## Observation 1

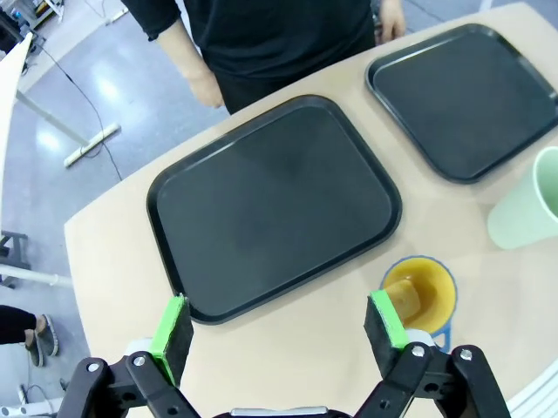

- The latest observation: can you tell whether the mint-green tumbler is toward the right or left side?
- right
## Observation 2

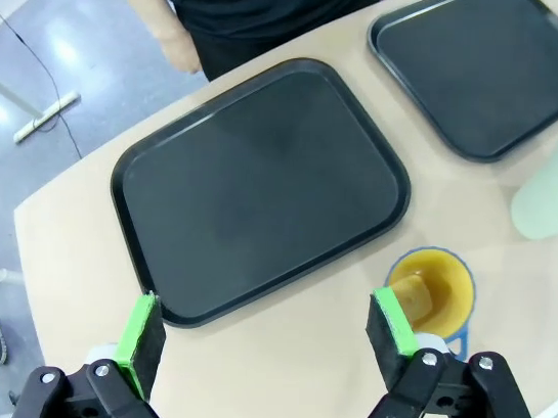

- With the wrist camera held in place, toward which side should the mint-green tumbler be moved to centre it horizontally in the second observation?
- left
